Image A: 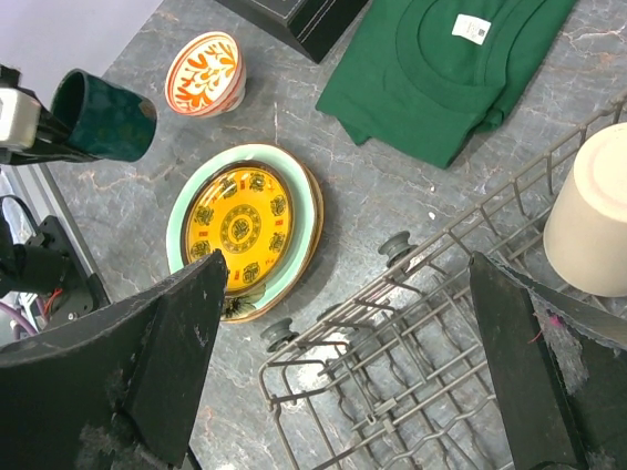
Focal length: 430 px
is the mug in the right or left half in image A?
Left
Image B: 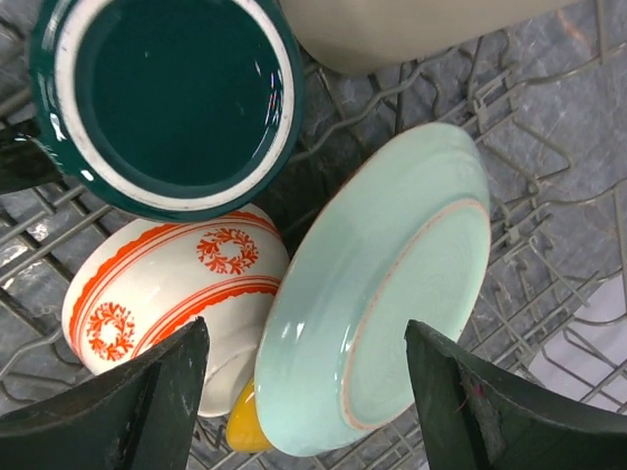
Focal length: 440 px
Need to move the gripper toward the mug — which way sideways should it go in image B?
Left
